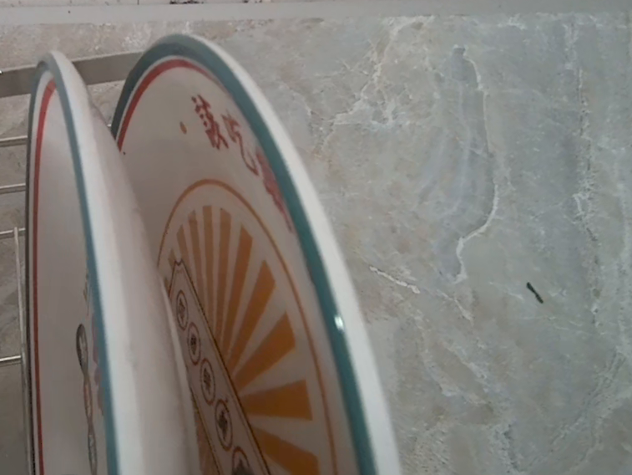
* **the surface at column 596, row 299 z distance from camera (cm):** 35.9
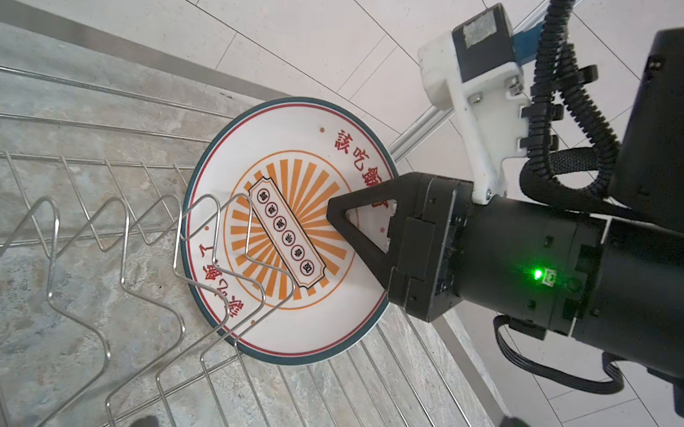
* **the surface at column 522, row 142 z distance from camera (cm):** 18.4
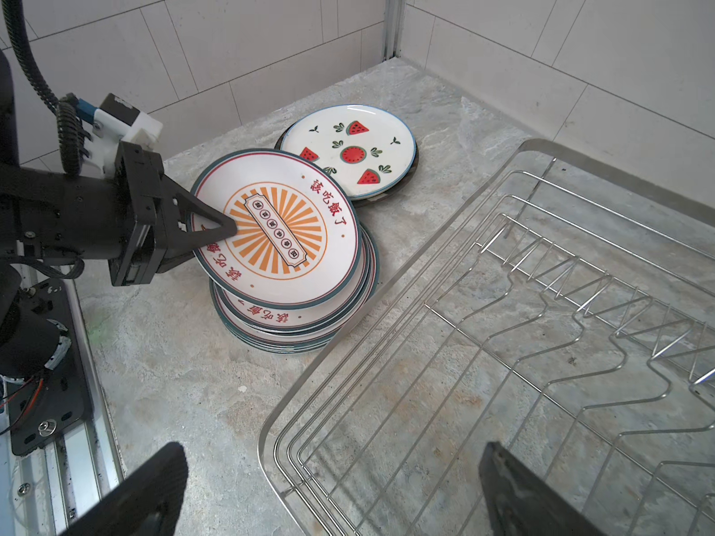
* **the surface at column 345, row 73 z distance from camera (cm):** 71.1
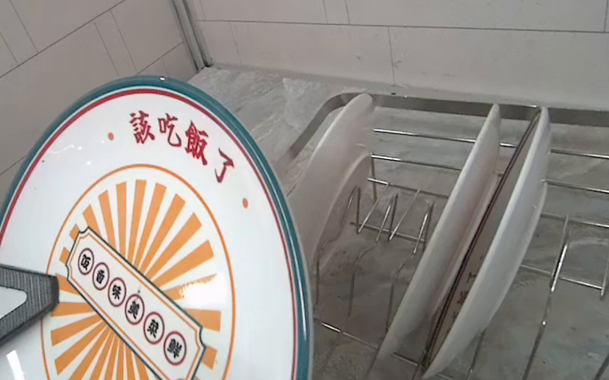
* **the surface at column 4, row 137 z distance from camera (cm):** 69.6
